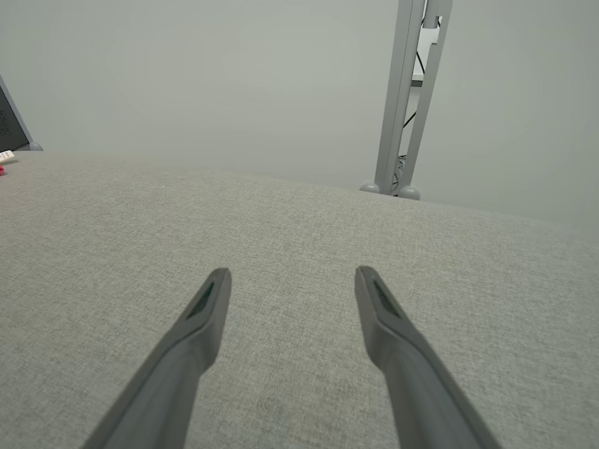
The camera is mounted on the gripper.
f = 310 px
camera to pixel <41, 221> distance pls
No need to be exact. 0.26 meters
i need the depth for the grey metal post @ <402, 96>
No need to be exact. 0.52 meters
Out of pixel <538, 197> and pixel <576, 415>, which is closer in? pixel <576, 415>
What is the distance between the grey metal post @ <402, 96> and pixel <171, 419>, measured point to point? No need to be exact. 0.56 meters
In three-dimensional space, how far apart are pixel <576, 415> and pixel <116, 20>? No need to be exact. 0.83 meters
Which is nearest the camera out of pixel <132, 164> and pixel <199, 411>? pixel <199, 411>
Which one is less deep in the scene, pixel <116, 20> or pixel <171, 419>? pixel <171, 419>
